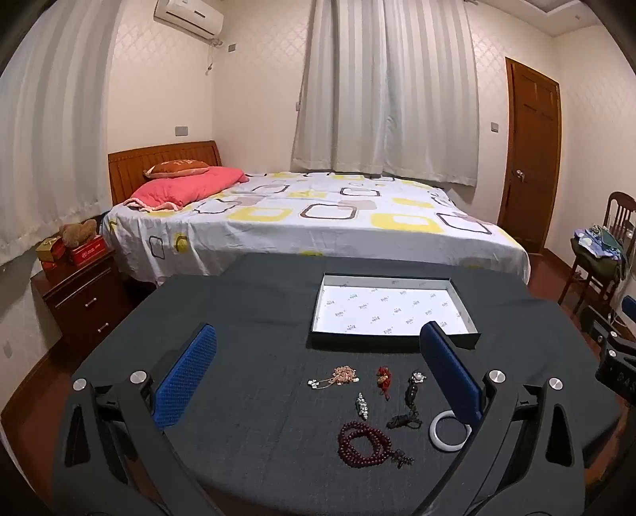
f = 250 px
How far off is the dark grey cloth-covered table at pixel 247,318 from whoever took this picture?

489 mm

The yellow-and-grey patterned sheet at pixel 318,222 or the pearl flower at pixel 418,377: which one is nearer the camera?

The pearl flower

Pixel 464,168 or the small red knotted charm at pixel 384,379, which one's closer?

The small red knotted charm at pixel 384,379

From this vantage point, how far off is pixel 173,342?

405 mm

The dark grey cloth-covered table at pixel 247,318 to the yellow-and-grey patterned sheet at pixel 318,222, how far?

472 mm

Which has the larger distance to the camera, pixel 330,429 or pixel 150,204?

Pixel 150,204

